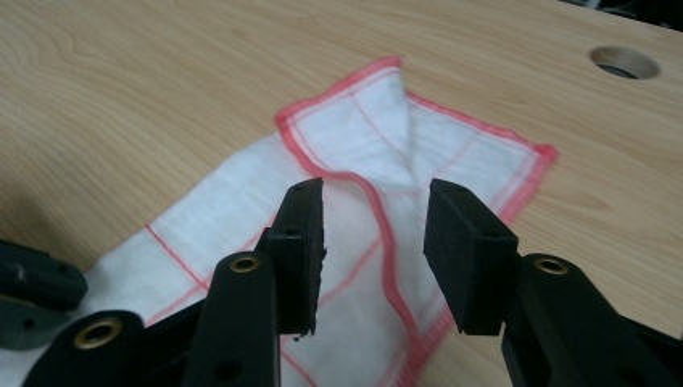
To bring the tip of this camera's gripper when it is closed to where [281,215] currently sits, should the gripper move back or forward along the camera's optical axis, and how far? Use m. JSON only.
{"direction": "back", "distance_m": 0.031}

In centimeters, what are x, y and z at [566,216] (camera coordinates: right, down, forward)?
(11.8, 1.2, 18.2)

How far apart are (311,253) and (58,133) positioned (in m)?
0.233

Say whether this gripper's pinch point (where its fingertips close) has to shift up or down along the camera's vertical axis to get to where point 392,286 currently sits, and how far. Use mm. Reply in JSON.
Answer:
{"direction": "down", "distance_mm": 35}

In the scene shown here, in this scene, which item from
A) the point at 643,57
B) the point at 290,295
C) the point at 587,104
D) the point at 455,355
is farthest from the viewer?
the point at 643,57

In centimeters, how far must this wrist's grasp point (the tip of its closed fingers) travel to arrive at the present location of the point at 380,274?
5.8

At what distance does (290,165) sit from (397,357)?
4.43 inches

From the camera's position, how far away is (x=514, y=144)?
21.1 centimetres

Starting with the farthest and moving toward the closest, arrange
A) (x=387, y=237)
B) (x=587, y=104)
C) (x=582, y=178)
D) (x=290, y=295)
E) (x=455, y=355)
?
(x=587, y=104)
(x=582, y=178)
(x=387, y=237)
(x=455, y=355)
(x=290, y=295)

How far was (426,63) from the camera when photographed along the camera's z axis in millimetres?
275

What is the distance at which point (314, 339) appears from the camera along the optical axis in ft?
0.466

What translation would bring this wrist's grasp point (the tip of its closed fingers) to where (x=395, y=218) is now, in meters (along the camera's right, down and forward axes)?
(0.019, 0.006, 0.067)

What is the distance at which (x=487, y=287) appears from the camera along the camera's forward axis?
2.81 inches

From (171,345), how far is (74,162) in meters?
0.197

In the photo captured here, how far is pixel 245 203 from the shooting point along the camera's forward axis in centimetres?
18.2

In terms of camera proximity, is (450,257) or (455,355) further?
(455,355)

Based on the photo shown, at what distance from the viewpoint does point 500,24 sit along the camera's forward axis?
1.044 feet

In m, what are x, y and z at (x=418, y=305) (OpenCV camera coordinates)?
(0.033, 0.049, 0.151)

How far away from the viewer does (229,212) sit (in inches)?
7.07

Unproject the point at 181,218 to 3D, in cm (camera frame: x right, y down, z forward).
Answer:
(-8.2, 1.3, 17.9)

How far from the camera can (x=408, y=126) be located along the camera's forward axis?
20.7cm

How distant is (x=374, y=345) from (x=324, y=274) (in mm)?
37

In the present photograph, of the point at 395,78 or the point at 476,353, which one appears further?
the point at 395,78

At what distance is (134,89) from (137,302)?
0.171 metres

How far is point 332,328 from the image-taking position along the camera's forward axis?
5.70 inches

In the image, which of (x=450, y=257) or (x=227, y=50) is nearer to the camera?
(x=450, y=257)

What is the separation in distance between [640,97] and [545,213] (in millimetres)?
147
